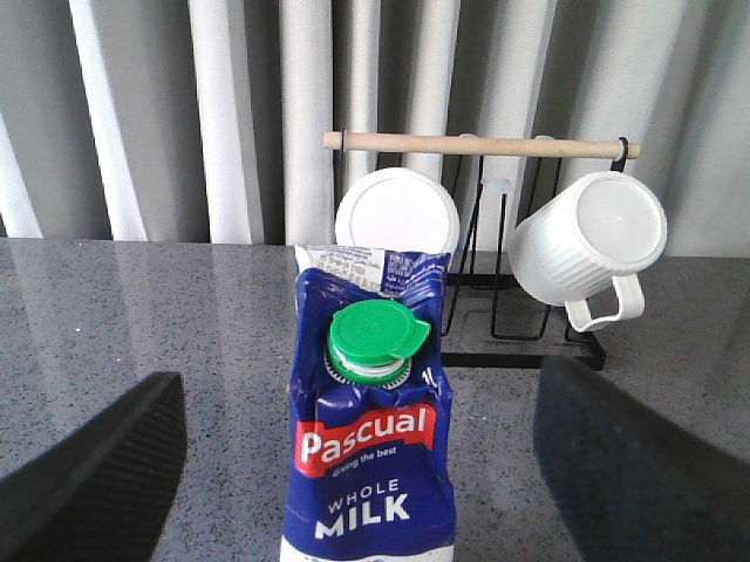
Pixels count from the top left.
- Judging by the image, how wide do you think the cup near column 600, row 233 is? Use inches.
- Around 4.4 in.
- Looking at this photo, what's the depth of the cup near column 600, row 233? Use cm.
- Around 39.1 cm.
